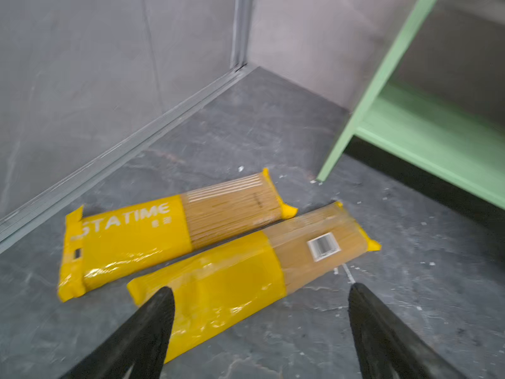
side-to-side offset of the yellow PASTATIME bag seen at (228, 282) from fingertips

Maybe 1.4 in left.

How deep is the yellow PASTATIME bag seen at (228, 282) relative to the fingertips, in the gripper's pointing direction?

3.8 in from the fingertips.

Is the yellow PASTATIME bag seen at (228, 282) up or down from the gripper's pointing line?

It's down in the gripper's frame.

